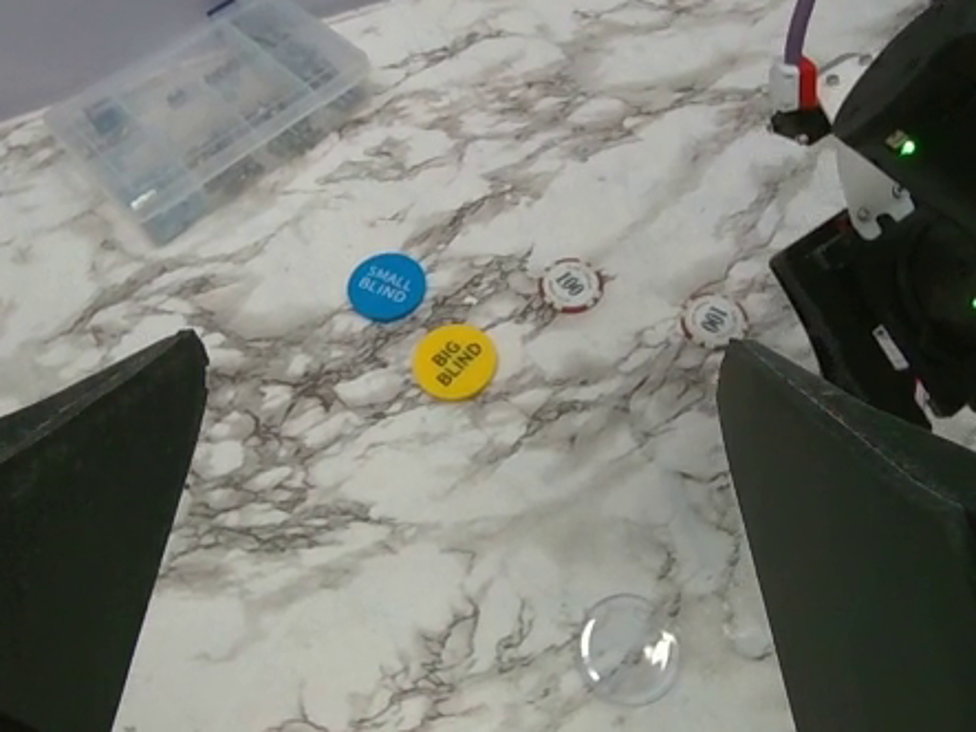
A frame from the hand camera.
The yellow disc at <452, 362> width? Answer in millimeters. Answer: 50
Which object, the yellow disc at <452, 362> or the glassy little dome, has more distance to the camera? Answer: yellow disc
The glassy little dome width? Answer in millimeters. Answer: 48
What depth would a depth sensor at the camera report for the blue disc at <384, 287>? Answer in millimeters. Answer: 549
